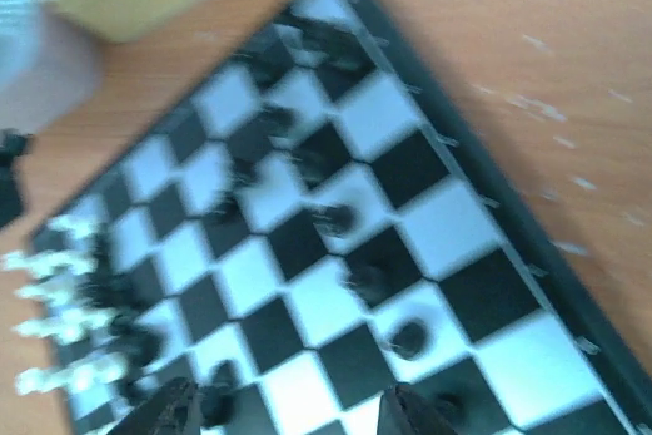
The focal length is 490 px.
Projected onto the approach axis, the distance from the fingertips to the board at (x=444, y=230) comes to 11.2 centimeters.
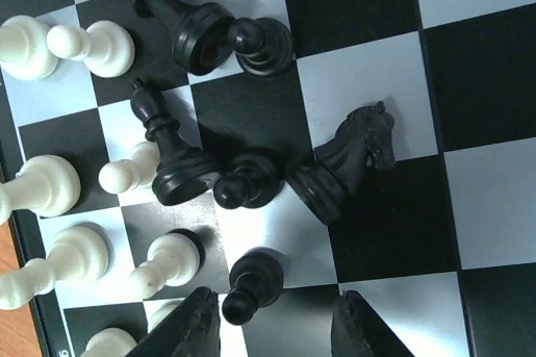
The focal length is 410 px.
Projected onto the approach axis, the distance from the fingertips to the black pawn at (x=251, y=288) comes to 1.1 centimeters.
